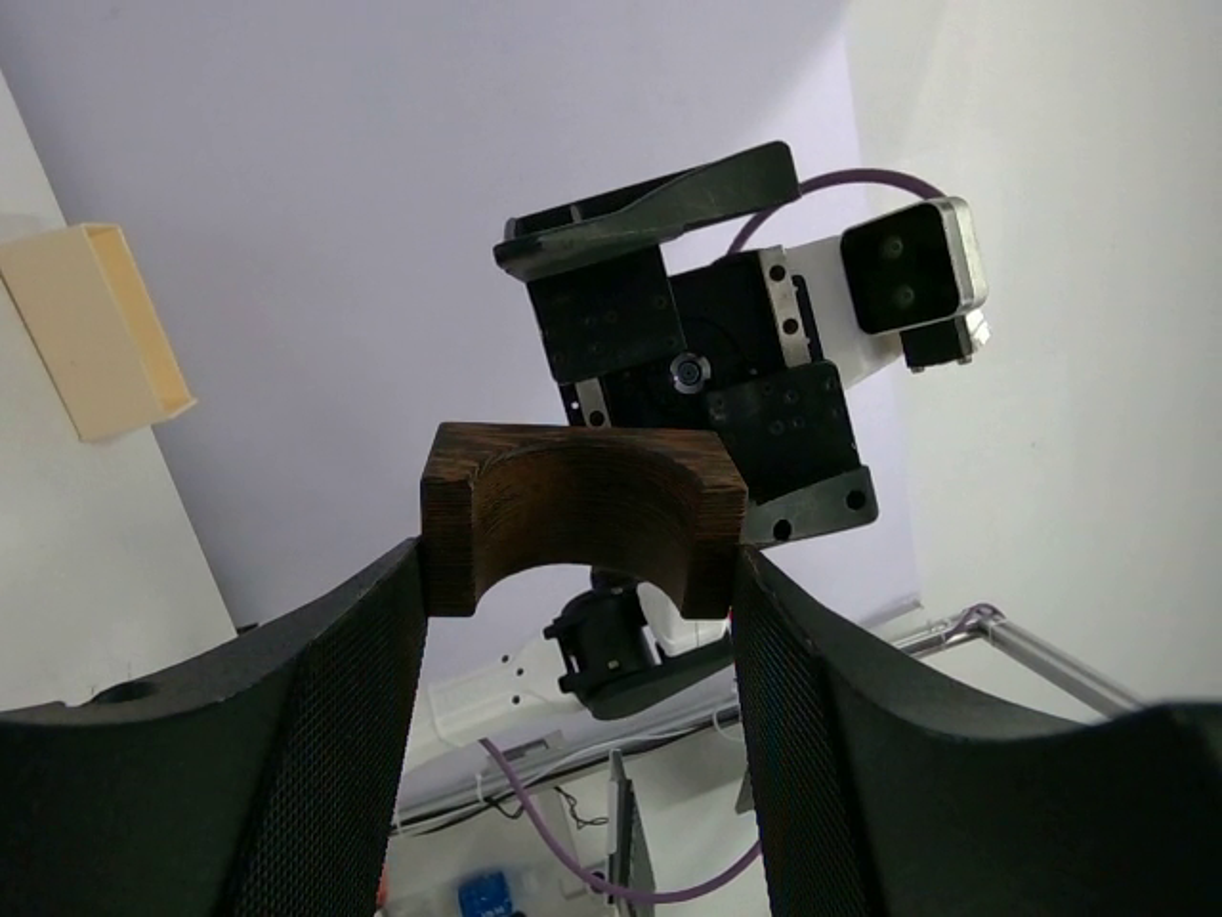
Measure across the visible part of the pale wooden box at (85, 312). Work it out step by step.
True span ≈ 17.0 cm
Edge pixels: (51, 232), (136, 428)
Span in pixels = √((136 - 51)² + (428 - 232)²) = 214 px
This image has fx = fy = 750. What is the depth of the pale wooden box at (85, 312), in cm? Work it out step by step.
Distance from the camera = focal length × true span / span in pixels = 750 × 17.0 / 214 = 59.6 cm
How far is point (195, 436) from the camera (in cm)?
80.9
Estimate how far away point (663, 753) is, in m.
1.099
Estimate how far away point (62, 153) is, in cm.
72.5
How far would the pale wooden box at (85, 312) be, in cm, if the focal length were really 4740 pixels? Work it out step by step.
Distance from the camera = focal length × true span / span in pixels = 4740 × 17.0 / 214 = 376.5 cm
